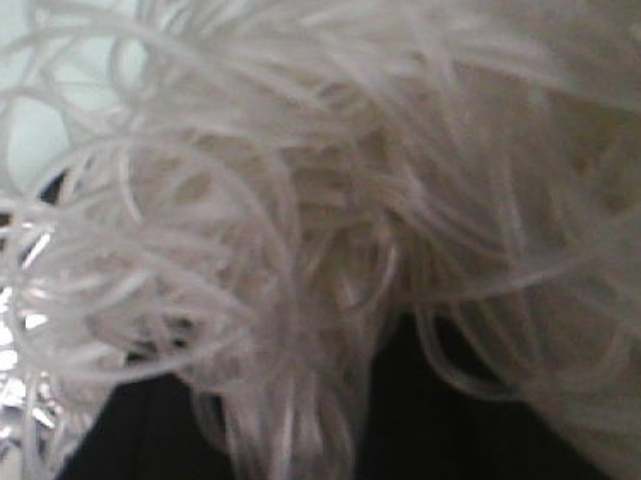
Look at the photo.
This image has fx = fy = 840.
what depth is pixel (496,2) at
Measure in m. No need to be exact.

0.11

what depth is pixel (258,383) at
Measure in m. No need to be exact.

0.10

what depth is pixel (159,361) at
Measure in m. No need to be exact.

0.10

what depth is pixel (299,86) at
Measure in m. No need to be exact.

0.11

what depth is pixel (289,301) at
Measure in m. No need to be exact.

0.10

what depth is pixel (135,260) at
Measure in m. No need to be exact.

0.11

